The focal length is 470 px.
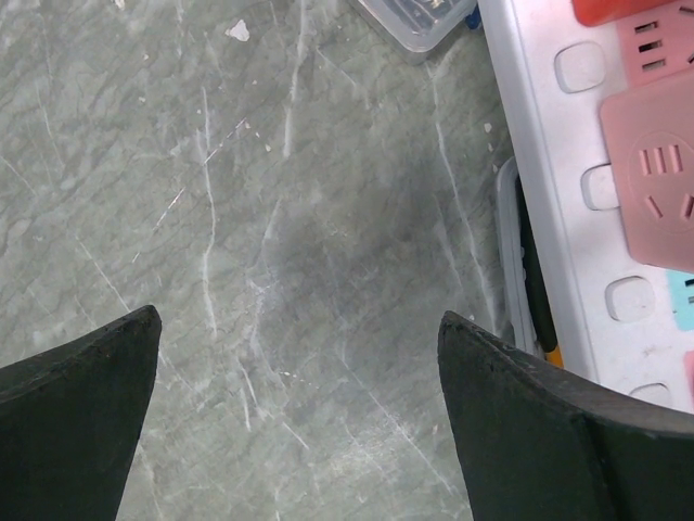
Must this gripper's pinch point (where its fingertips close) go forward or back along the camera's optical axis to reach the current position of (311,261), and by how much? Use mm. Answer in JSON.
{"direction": "forward", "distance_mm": 98}

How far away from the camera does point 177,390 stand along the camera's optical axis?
0.841 feet

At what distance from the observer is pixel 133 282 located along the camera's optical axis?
0.831 ft

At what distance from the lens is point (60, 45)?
0.807 feet

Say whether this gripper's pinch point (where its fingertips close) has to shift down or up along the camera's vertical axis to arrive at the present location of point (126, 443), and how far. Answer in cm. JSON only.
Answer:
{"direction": "down", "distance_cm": 3.0}

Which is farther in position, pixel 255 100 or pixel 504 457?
pixel 255 100

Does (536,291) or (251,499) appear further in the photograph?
(251,499)

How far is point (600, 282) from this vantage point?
0.175 metres

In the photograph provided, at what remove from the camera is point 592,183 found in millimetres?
169

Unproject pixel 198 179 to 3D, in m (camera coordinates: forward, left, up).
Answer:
(0.247, 0.080, 0.043)

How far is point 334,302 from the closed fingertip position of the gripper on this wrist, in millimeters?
100

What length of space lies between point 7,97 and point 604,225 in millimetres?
304

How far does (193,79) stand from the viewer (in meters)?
0.243

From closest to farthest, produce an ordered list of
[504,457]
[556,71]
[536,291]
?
[504,457] < [556,71] < [536,291]

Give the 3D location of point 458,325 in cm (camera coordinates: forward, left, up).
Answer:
(13.1, -3.0, -1.8)

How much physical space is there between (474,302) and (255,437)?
13.9 centimetres

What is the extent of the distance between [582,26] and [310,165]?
0.429ft

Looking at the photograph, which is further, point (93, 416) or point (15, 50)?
point (15, 50)

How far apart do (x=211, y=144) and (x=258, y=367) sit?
0.122 meters

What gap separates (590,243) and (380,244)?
0.328ft

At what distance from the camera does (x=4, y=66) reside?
24.8cm

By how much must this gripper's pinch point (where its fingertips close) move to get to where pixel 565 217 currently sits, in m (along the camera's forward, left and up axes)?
(0.024, -0.094, 0.034)

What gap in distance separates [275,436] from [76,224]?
163 millimetres

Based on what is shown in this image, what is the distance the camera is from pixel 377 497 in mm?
254

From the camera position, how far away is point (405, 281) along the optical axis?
0.245 meters

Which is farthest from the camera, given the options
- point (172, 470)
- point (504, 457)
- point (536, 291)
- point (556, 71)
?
point (172, 470)

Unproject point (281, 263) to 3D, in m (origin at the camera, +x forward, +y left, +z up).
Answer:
(0.248, 0.035, -0.001)
